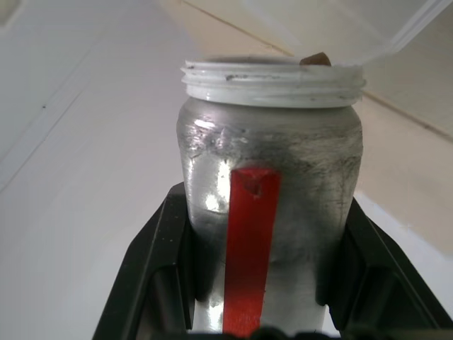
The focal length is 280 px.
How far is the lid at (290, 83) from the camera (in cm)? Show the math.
Actual size ≈ 3.8 cm
Opposite edges: (184, 76), (361, 89)
Size in the image = √((361 - 184)² + (89 - 76)²) = 177 px
Depth = focal length · actual size / size in the image = 280 · 3.8 / 177 = 6.0 cm
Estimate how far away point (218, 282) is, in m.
0.067
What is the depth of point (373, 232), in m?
0.067
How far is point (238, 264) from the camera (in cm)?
6.2
